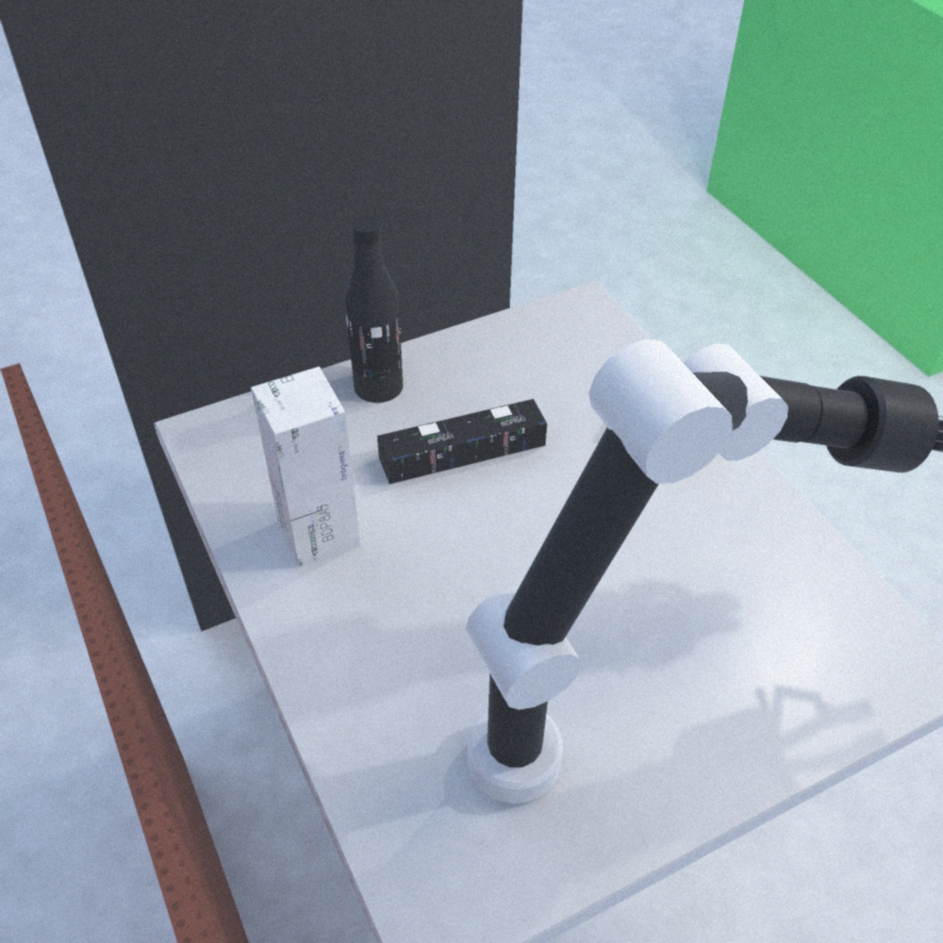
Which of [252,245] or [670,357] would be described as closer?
[670,357]

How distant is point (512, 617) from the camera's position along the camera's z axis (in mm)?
762

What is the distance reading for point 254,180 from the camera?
134.6cm

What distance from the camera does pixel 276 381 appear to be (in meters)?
0.977

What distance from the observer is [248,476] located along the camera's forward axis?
3.804ft

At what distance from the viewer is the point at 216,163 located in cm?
130.6

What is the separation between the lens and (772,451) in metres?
2.240

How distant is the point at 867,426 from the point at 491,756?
41.6cm

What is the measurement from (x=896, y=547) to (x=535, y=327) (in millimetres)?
1103

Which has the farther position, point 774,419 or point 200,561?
point 200,561

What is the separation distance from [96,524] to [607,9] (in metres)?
2.699

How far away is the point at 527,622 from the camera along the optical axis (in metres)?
0.751

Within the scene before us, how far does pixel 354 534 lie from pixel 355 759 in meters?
0.243

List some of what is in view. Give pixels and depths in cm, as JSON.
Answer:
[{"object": "box", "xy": [308, 464], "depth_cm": 97.6}]

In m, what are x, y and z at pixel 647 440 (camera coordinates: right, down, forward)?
(0.106, -0.019, 0.627)

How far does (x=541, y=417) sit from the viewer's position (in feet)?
3.848

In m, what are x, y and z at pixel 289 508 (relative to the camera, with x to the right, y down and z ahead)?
(-0.176, 0.036, 1.006)

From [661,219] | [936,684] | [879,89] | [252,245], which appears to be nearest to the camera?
[936,684]
